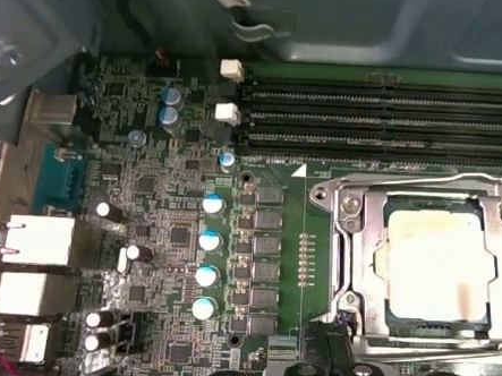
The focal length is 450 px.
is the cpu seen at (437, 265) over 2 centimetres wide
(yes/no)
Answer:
yes
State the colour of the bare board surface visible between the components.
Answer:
The bare board surface is green.
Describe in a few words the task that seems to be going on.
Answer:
Assembling or servicing a computer motherboard.
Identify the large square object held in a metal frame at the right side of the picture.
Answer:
It is a computer processor sitting in its socket.
